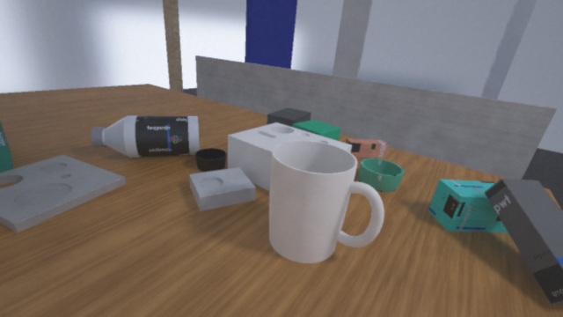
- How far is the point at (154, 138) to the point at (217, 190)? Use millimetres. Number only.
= 156
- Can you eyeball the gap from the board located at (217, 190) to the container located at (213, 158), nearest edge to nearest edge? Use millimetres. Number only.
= 29
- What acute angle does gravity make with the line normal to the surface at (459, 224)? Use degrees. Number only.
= 90
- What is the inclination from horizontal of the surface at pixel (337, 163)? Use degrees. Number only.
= 89
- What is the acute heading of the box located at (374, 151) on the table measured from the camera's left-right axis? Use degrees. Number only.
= 7
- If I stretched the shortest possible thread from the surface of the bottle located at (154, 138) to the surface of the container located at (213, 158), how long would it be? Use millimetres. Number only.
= 7
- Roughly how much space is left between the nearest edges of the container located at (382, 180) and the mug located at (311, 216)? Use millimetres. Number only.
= 122
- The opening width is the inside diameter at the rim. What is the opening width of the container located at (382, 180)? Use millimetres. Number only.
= 57
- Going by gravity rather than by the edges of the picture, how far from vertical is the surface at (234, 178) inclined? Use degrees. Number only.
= 90
